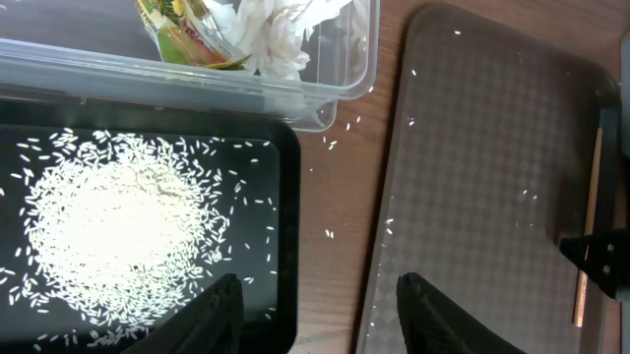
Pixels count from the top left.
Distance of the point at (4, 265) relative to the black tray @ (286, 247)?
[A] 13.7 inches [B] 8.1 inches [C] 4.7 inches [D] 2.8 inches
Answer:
[B] 8.1 inches
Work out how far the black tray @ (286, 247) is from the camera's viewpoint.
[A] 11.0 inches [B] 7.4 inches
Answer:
[A] 11.0 inches
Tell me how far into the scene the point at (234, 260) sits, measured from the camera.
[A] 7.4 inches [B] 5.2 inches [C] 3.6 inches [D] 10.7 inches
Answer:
[D] 10.7 inches
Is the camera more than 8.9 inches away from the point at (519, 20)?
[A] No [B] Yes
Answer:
[B] Yes
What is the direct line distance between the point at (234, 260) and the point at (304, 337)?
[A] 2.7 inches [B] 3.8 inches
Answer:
[B] 3.8 inches
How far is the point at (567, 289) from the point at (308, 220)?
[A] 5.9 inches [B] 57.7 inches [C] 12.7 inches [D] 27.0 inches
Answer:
[C] 12.7 inches
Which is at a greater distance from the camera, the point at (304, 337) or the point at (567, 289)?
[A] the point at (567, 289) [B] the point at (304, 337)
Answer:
[A] the point at (567, 289)
